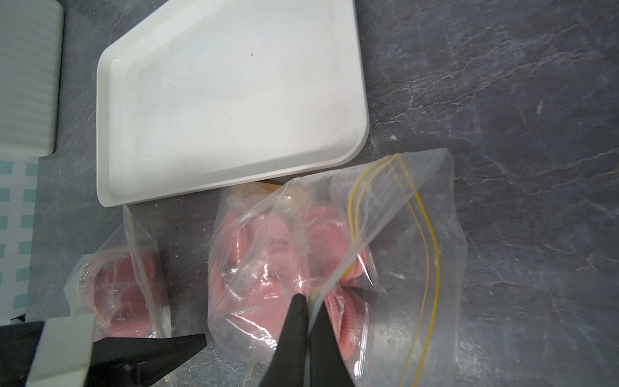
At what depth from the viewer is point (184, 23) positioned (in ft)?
0.94

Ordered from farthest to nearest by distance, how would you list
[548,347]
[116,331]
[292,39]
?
[116,331]
[292,39]
[548,347]

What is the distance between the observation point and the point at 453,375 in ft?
0.49

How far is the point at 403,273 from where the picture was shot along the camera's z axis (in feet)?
0.53

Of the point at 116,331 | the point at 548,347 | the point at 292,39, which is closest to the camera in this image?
the point at 548,347

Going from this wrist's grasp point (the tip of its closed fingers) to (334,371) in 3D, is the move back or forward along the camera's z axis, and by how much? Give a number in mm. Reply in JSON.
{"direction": "back", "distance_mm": 37}

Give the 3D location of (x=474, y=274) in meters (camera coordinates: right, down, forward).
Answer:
(0.116, 0.055, 0.147)

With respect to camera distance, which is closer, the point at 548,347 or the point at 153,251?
the point at 548,347

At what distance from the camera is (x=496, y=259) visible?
14.2 cm

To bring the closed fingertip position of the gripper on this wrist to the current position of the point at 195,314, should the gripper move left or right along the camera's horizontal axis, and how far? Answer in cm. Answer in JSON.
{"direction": "left", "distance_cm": 12.9}

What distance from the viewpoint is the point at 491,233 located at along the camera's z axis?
14.4cm

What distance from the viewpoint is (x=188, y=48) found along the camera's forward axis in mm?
280

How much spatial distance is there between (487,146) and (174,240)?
0.33 metres

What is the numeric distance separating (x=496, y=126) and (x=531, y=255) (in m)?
0.08

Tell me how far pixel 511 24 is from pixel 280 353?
0.22 meters

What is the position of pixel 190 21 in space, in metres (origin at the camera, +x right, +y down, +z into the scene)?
(-0.149, -0.201, 0.283)

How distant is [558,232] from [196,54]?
370 millimetres

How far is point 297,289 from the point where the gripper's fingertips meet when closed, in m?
0.04

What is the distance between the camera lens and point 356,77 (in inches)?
7.22

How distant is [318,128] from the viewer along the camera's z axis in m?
0.20

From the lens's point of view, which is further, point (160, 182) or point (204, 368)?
point (160, 182)

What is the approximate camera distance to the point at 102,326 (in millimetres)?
246

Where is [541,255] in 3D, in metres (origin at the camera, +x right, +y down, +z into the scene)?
(0.147, 0.039, 0.133)

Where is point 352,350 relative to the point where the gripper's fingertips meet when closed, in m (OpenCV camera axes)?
(0.038, 0.070, 0.077)

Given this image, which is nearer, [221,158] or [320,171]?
[320,171]

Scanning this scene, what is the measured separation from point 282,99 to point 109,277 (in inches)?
11.15

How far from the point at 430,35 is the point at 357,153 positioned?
0.326 ft
